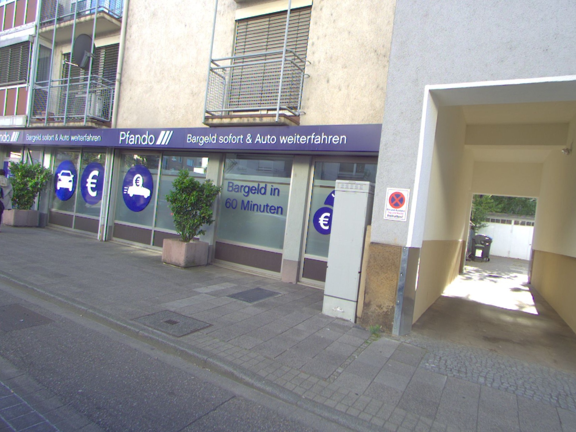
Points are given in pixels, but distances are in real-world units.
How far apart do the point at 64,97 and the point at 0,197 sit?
120 inches

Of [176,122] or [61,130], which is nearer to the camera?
[176,122]

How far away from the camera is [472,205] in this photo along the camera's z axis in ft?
44.4

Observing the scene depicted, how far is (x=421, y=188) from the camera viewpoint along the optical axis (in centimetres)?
449

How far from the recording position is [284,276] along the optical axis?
6.99 m

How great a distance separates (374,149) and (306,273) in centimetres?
260

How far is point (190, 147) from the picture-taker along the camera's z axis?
307 inches

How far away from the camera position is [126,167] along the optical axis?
33.2ft

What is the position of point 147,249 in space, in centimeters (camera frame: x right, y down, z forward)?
(-357, 82, 914)

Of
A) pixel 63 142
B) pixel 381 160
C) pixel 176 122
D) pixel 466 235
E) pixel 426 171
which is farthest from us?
pixel 466 235

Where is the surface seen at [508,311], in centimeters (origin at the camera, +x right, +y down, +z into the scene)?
(438, 183, 684)

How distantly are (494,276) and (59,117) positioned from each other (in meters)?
15.6

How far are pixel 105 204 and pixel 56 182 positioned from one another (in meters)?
2.90

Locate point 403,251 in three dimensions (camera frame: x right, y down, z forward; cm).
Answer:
(147, 44, 445)

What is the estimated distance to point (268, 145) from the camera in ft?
22.2

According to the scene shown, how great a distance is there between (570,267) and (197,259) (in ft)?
24.4

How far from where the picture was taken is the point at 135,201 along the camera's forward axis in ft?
31.2

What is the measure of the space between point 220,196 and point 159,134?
202 cm

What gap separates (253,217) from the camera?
768cm

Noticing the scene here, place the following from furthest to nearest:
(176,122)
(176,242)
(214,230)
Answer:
1. (176,122)
2. (214,230)
3. (176,242)

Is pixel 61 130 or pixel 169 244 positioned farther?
pixel 61 130

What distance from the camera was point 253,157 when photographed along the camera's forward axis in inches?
331

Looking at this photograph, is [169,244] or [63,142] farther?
[63,142]
